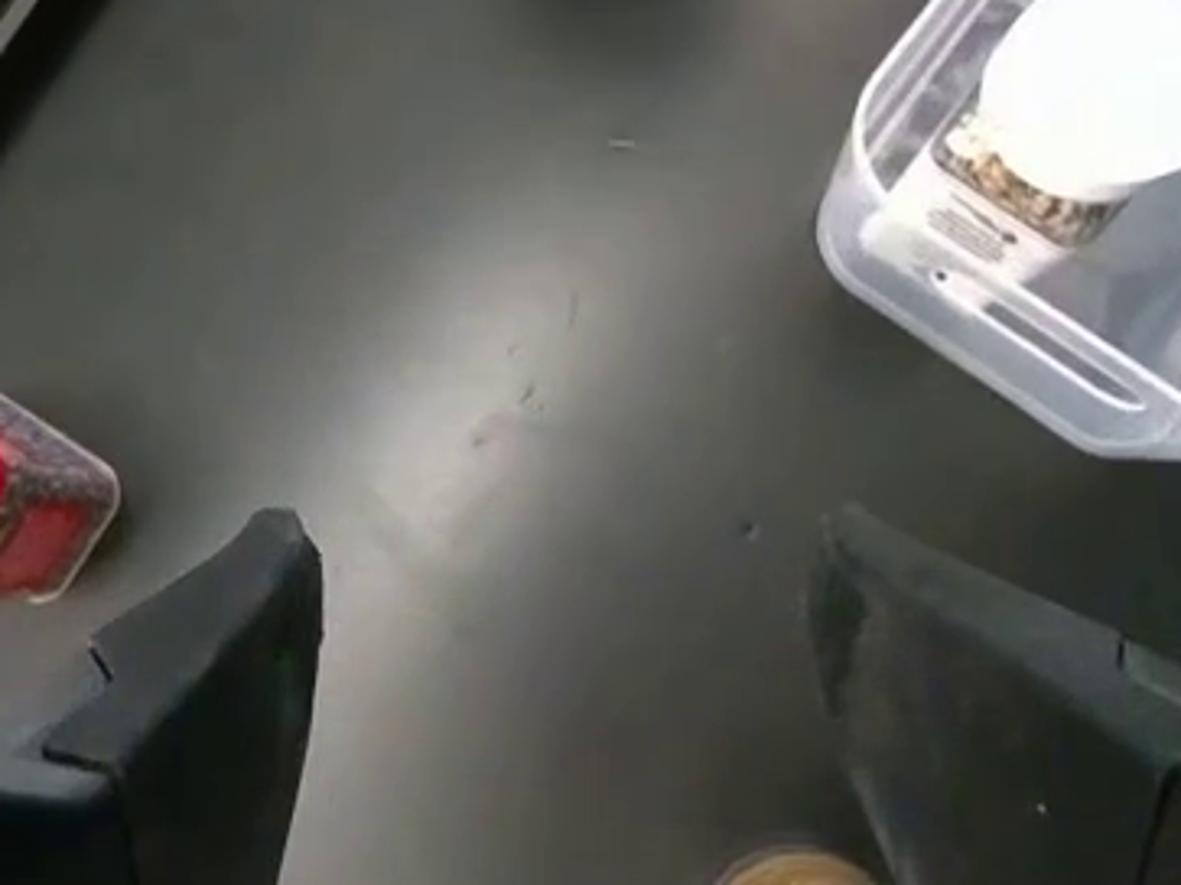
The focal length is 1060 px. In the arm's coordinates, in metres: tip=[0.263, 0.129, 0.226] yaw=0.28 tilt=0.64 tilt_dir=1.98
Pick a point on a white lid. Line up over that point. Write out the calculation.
White lid: at (1107, 82)
Going straight down, the gripper lands at: (573, 650)
Error right in the picture ≈ 0.116 m
Error up in the picture ≈ 0.109 m
Picture right, in the arm's axes = (cos(yaw), sin(yaw)) = (cos(0.28), sin(0.28)) = (0.961, 0.276)
Picture up, in the arm's axes = (-sin(yaw), cos(yaw)) = (-0.276, 0.961)
Move = error right · picture right + error up · picture up = 0.116 · (0.961, 0.276) + 0.109 · (-0.276, 0.961) = (0.081, 0.137) m
New position = tip + move = (0.263, 0.129) + (0.081, 0.137) = (0.344, 0.266) m
Distance to move = √(0.081² + 0.137²) = 0.159 m
Lined up already (within 0.02 m)? 0.159 ≥ 0.02, so no
